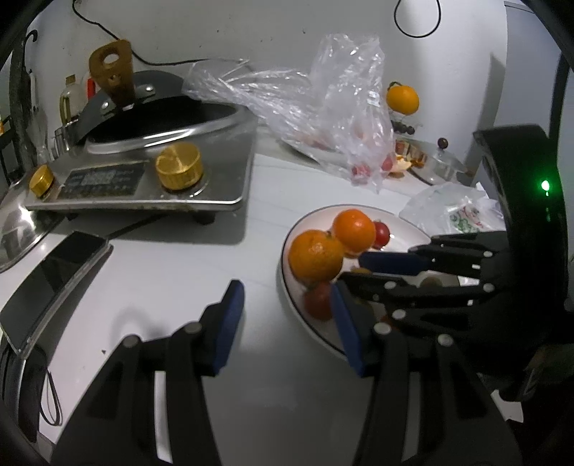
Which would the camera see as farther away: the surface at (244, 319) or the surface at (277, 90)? the surface at (277, 90)
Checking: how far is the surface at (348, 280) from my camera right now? about 15.3 cm
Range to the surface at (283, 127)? about 34.4 cm
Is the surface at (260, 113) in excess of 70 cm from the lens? no
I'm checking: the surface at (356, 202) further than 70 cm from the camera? no
